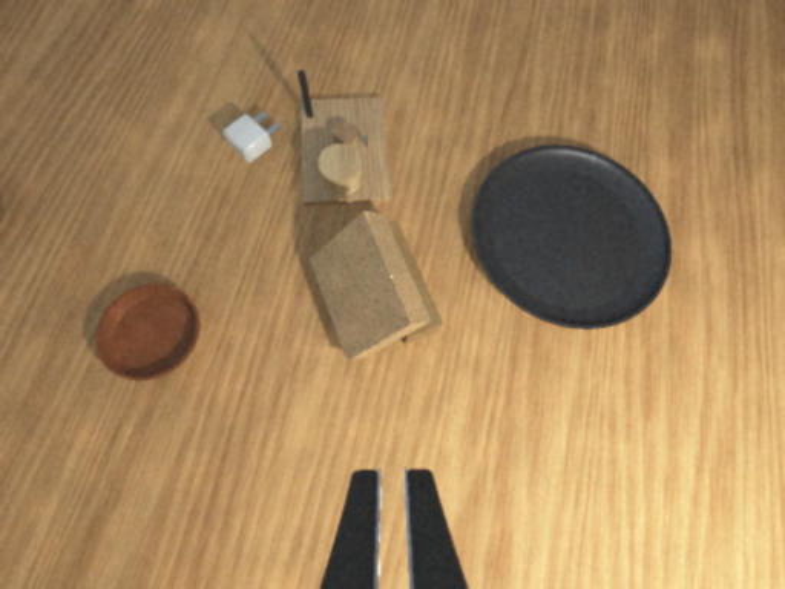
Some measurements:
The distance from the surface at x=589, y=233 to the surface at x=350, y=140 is 0.284 m.
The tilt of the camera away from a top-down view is 17 deg.
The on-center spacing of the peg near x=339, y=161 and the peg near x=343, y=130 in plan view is 0.054 m.
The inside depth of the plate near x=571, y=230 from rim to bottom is 0.013 m.
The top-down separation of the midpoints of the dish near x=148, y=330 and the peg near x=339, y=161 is 0.246 m.
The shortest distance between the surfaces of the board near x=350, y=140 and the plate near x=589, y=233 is 0.088 m.
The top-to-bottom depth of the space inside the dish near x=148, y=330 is 0.012 m.
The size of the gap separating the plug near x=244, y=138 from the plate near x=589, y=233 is 0.233 m.
